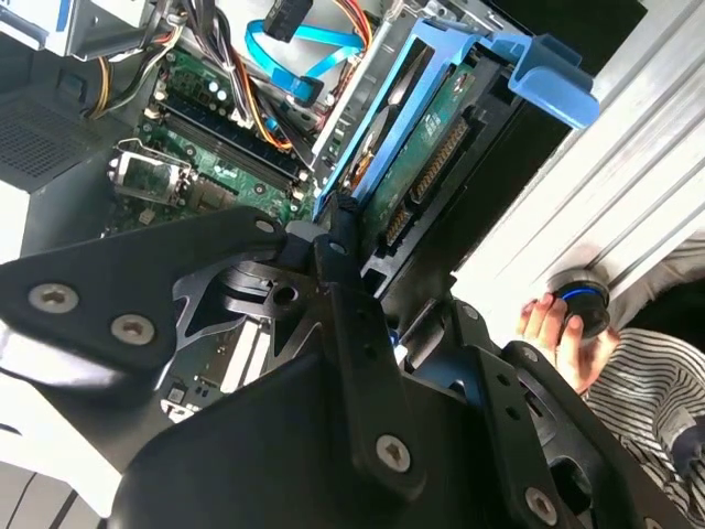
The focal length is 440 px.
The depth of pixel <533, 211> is 18.0 inches.
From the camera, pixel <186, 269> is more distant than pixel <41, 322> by 0.9 inches.
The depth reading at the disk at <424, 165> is 4.9 inches.
